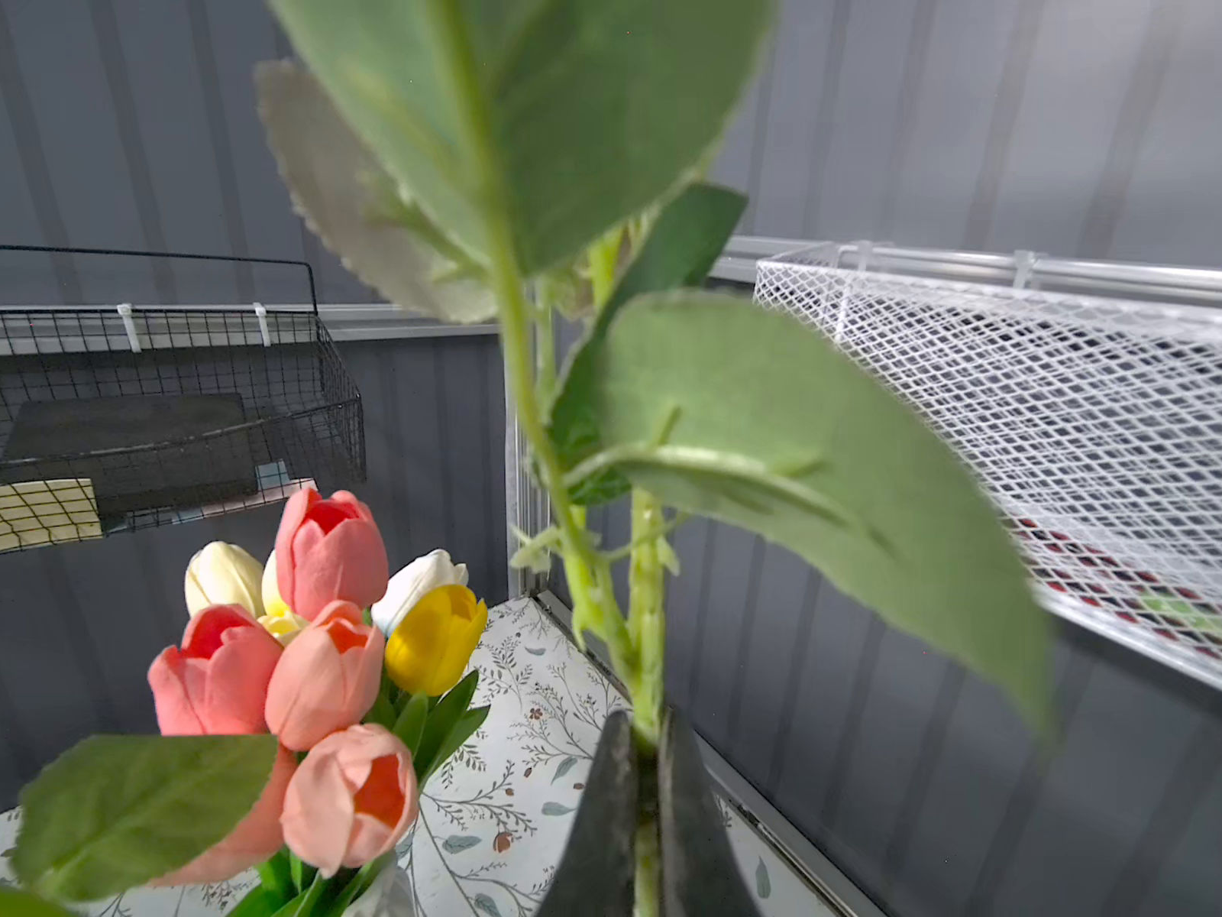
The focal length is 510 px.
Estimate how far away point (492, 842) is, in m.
0.439
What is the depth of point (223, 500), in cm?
39.3
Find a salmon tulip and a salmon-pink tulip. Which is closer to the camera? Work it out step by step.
Salmon tulip: pixel (328, 542), depth ≈ 17.1 cm
Salmon-pink tulip: pixel (348, 816), depth ≈ 13.4 cm
Depths: 13.4 < 17.1
Closer: salmon-pink tulip
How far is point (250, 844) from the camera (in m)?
0.150
